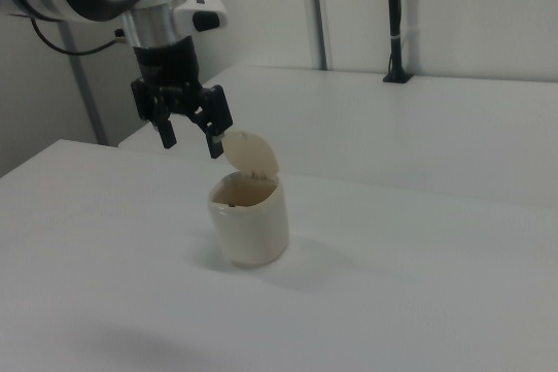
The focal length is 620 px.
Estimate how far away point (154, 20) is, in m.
0.752
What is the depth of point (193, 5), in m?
0.772
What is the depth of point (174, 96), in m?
0.841
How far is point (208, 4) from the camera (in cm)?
78.5
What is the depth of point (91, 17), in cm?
67.5
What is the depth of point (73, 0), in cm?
65.5
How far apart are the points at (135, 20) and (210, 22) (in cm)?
9.1
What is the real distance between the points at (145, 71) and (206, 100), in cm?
8.6
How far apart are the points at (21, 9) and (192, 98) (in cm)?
22.3
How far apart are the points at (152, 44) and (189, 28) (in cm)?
5.0
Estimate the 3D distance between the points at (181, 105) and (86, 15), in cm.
18.8
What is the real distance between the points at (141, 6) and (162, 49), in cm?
7.1
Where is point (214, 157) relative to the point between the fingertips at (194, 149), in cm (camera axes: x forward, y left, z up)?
-3.2, -3.5, -1.3
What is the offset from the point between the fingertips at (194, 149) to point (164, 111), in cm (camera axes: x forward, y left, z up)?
-2.4, 3.8, 5.1
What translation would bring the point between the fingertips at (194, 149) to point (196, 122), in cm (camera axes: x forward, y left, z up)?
-6.2, -1.4, 3.2
